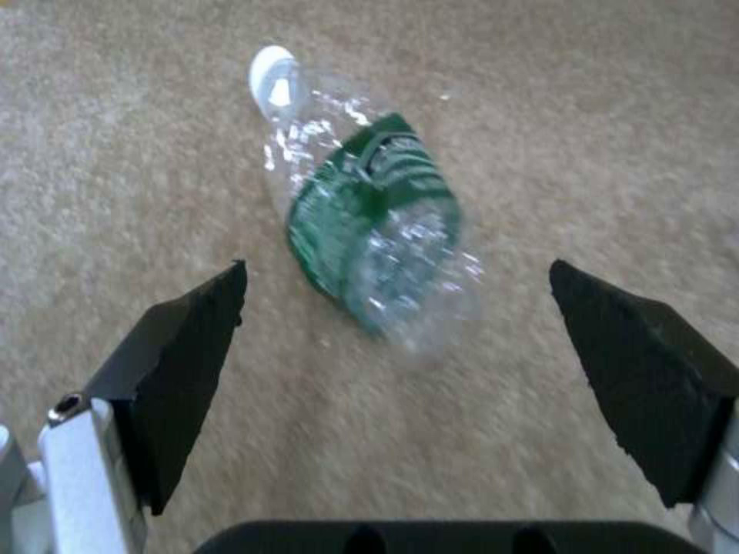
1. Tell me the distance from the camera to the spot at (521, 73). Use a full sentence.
The camera is separated from the spot at (521, 73) by 282 millimeters.
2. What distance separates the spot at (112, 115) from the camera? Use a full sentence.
In camera coordinates, the spot at (112, 115) has a depth of 237 millimeters.
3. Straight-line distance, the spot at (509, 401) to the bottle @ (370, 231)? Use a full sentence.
The distance separating the spot at (509, 401) and the bottle @ (370, 231) is roughly 86 millimeters.
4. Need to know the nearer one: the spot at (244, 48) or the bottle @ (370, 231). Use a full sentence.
When the spot at (244, 48) and the bottle @ (370, 231) are compared by distance to the camera, the closer is the bottle @ (370, 231).
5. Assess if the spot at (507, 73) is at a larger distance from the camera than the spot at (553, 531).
yes
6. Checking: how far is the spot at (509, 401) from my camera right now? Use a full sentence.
From the lens, the spot at (509, 401) is about 170 millimeters away.
